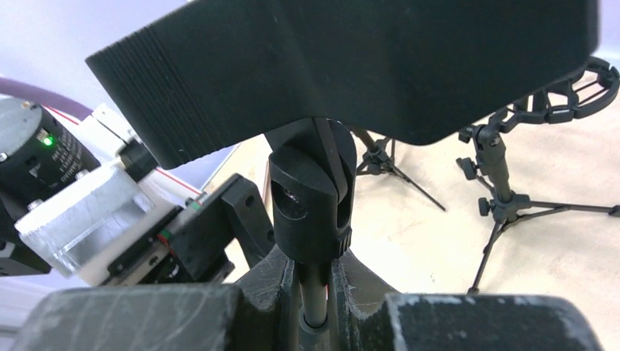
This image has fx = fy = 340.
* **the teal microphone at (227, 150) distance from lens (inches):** no teal microphone in view
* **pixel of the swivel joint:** (310, 197)
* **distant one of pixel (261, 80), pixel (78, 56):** pixel (78, 56)
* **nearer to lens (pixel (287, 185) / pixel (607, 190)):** pixel (287, 185)
